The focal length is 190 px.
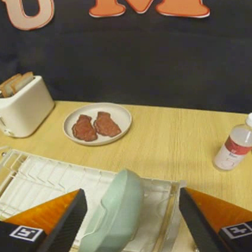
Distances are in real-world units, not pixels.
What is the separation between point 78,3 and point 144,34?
22.1 cm

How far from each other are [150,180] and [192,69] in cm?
37.2

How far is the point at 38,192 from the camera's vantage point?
1.257 ft

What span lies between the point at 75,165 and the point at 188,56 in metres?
0.440

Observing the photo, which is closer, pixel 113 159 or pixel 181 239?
pixel 181 239

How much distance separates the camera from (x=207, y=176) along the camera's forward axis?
15.43 inches

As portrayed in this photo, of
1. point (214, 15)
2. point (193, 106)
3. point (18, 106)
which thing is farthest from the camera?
point (193, 106)

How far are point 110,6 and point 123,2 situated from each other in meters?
0.037

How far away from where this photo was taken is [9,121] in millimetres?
475

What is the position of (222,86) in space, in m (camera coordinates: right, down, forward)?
(0.289, -0.136, 0.522)

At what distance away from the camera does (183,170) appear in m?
0.413

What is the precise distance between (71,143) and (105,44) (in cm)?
33.9

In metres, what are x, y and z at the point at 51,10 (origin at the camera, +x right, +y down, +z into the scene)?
(-0.230, -0.408, 0.467)

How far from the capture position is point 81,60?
1.937 feet

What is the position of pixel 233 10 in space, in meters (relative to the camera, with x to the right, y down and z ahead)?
(0.271, -0.334, 0.349)

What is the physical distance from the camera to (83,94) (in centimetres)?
69.4

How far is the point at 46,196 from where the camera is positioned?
0.374 metres

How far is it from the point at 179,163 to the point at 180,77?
0.290 metres

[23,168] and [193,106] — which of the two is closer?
[23,168]

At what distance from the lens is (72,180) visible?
15.94 inches

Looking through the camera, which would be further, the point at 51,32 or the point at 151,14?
the point at 51,32

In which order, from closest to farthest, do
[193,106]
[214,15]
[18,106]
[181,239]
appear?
[181,239], [214,15], [18,106], [193,106]

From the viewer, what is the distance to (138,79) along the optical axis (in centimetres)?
59.0
